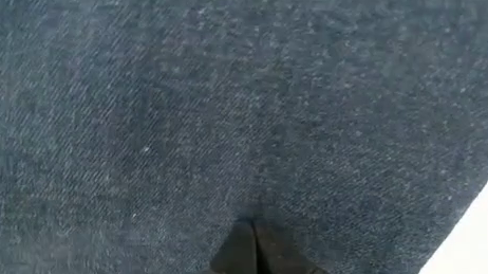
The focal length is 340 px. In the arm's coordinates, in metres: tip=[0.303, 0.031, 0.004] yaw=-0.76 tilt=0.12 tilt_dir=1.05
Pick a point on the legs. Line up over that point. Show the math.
Legs: at (247, 200)
Where the gripper would land: (250, 236)
Gap right in the picture ≈ -0.001 m
Gap up in the picture ≈ 0.013 m
Picture right, in the arm's axes = (cos(yaw), sin(yaw)) = (cos(-0.76), sin(-0.76)) = (0.725, -0.689)
Picture up, in the arm's axes = (-sin(yaw), cos(yaw)) = (0.689, 0.725)
Move = gap right * picture right + gap up * picture up = -0.001 * (0.725, -0.689) + 0.013 * (0.689, 0.725) = (0.008, 0.010) m
New position = tip + move = (0.303, 0.031) + (0.008, 0.010) = (0.311, 0.041) m
Length of the move = sqrt(0.008^2 + 0.010^2) = 0.013 m
Lined up before the move (within 0.02 m)? 0.013 < 0.02, so yes
